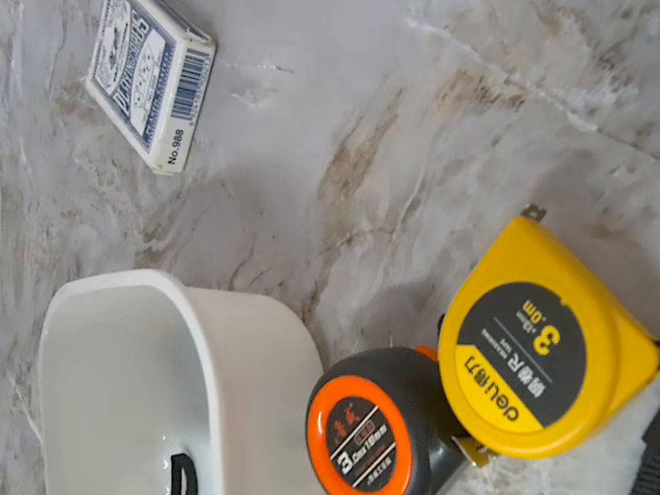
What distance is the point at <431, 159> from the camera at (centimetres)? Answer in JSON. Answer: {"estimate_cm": 21.7}
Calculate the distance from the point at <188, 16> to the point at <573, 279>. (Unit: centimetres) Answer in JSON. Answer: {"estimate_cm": 25.7}
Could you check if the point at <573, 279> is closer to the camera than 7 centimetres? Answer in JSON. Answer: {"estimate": false}
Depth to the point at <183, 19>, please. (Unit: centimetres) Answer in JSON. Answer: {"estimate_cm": 33.0}
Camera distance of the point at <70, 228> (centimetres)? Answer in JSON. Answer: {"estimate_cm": 45.0}
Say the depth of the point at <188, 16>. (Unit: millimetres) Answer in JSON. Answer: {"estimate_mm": 336}
